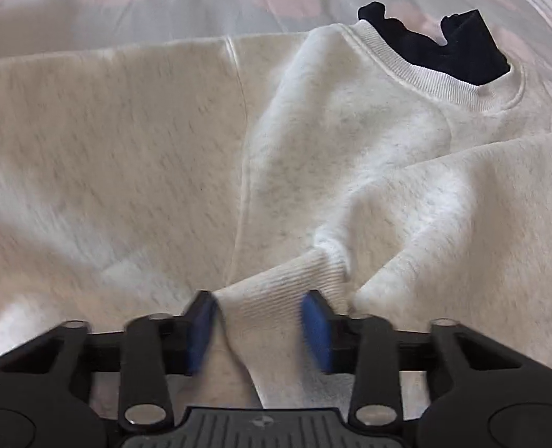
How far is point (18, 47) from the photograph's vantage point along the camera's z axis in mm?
218

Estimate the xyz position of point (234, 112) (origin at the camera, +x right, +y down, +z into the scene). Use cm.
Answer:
(-2.3, -6.2, 21.2)

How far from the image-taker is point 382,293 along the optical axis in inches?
5.92

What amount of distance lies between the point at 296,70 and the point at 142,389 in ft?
0.687

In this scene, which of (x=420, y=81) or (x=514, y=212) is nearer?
(x=514, y=212)

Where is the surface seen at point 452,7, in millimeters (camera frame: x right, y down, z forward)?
(222, -265, 398)

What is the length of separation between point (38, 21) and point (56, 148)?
0.179m

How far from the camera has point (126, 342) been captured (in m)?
0.084

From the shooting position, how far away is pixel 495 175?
0.193 metres

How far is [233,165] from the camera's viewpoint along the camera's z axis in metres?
0.197

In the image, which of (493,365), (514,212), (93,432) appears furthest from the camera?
(514,212)

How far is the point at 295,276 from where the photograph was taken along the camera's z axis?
14.9 cm

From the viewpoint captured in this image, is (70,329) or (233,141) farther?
(233,141)

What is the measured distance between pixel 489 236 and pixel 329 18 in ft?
0.794

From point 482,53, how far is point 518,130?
0.068 m

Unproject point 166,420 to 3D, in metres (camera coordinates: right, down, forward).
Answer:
(-0.019, 0.034, 0.060)

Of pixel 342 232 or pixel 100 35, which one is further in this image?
pixel 100 35

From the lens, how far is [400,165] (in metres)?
0.214

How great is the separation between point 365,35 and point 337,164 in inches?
5.05

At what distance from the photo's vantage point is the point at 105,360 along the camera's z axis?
8.7cm

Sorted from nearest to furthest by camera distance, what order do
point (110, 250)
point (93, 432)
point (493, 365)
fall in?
point (93, 432), point (493, 365), point (110, 250)

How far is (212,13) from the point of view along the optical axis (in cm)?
27.8

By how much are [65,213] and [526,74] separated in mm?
387
